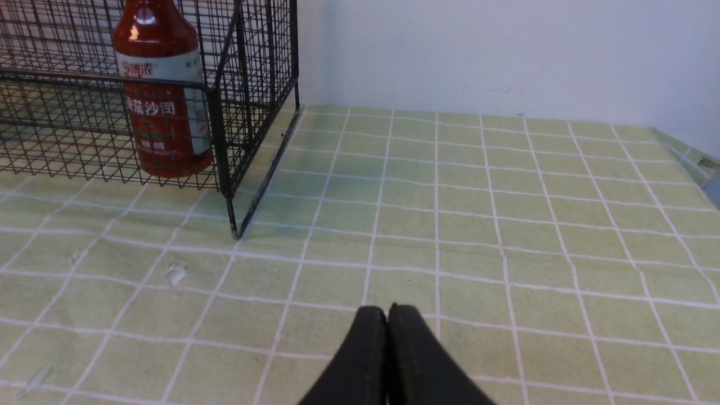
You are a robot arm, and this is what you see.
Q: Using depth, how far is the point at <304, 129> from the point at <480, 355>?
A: 323 millimetres
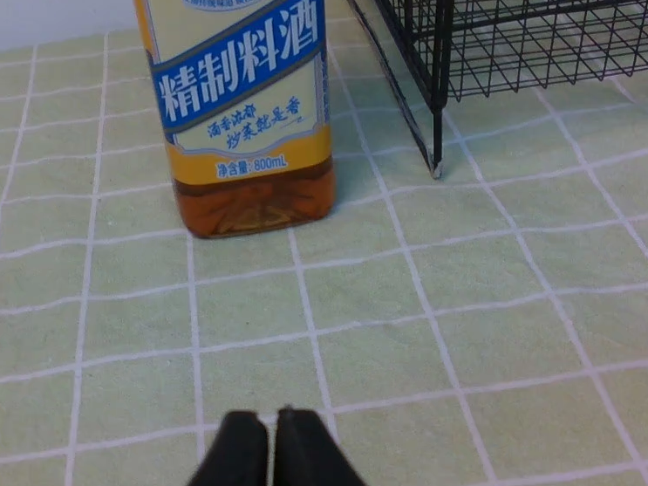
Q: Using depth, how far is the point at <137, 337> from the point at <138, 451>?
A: 58 millimetres
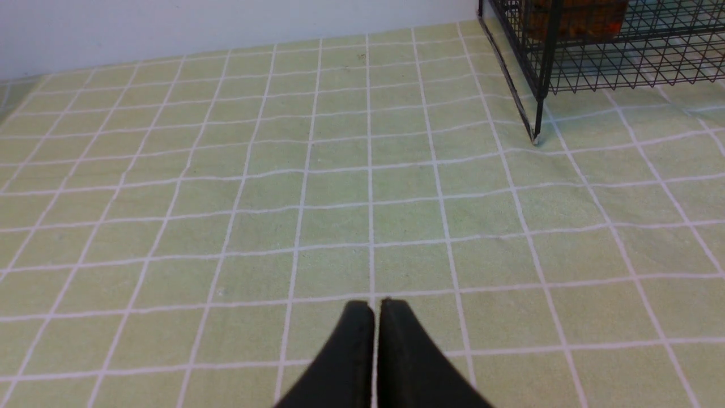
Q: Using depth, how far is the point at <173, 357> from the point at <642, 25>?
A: 498 millimetres
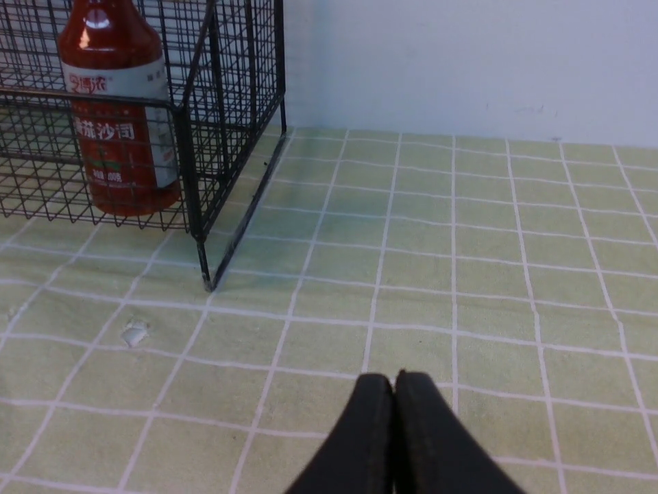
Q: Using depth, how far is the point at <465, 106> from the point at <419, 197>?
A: 133 millimetres
